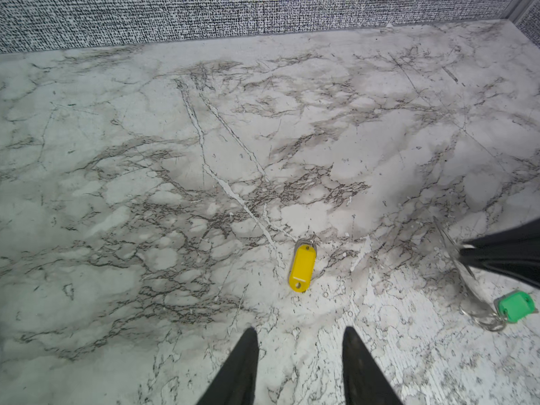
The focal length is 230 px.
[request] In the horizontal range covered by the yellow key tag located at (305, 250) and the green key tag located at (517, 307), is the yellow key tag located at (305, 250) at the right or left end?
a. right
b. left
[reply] b.
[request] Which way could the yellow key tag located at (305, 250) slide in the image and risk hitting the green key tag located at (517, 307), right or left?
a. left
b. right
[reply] b.
